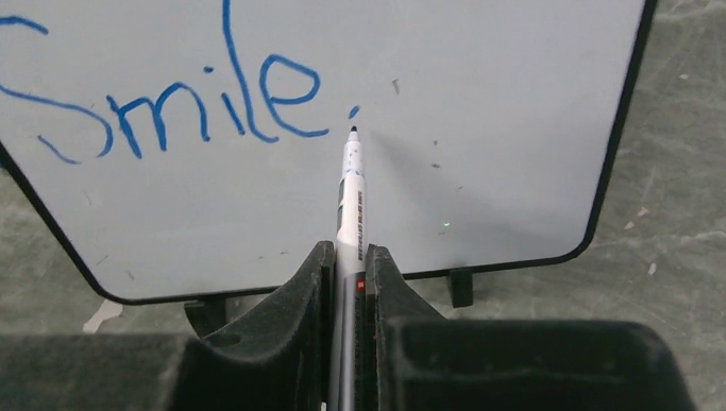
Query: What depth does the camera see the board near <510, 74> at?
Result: 20 cm
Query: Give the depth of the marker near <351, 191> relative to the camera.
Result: 16 cm
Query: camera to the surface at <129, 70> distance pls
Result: 19 cm
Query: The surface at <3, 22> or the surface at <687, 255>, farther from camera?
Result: The surface at <687, 255>
